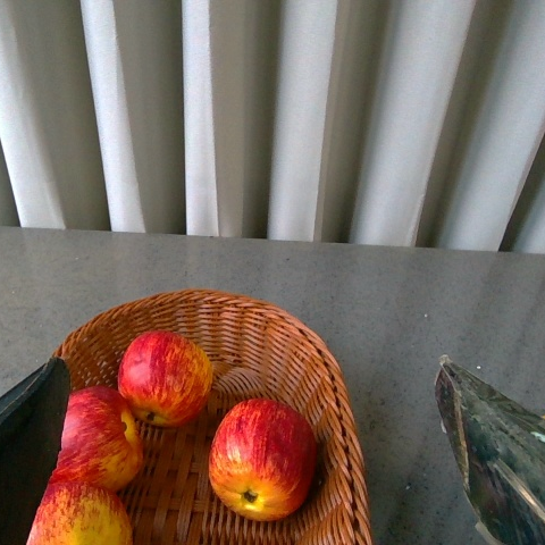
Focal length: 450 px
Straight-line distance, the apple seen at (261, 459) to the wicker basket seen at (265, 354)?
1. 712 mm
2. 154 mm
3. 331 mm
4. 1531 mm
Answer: 2
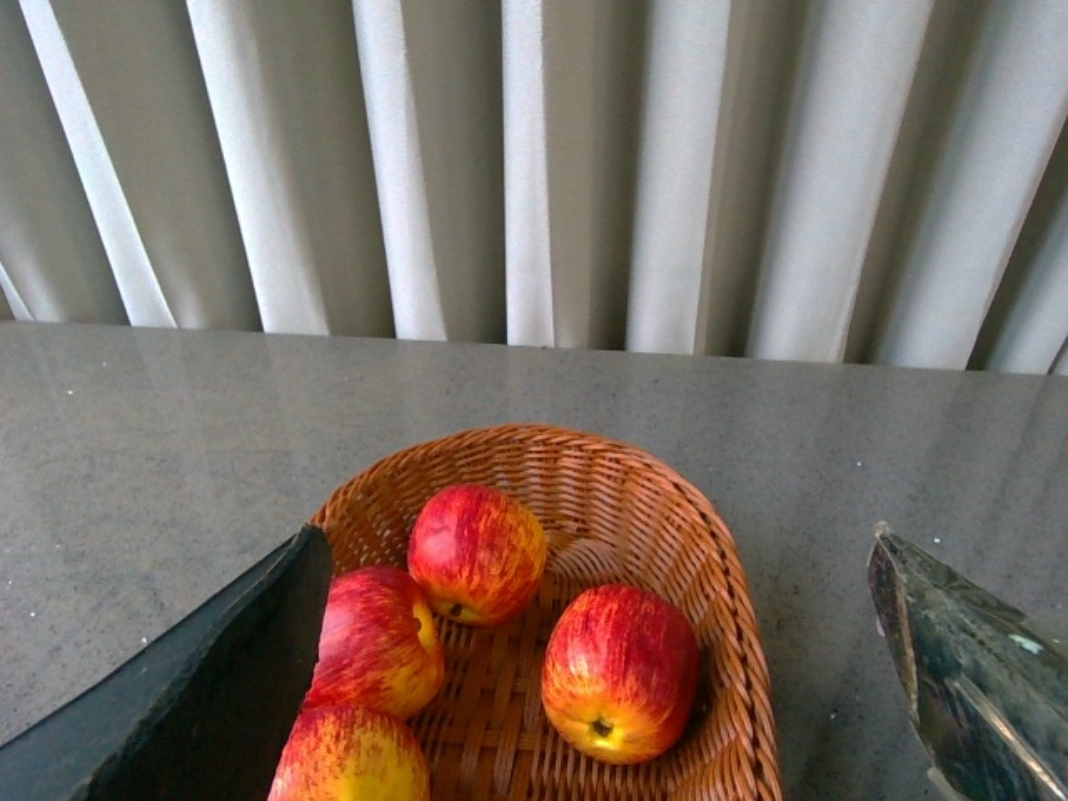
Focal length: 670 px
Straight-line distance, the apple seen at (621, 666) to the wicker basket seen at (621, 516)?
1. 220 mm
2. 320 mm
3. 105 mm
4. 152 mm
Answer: 4
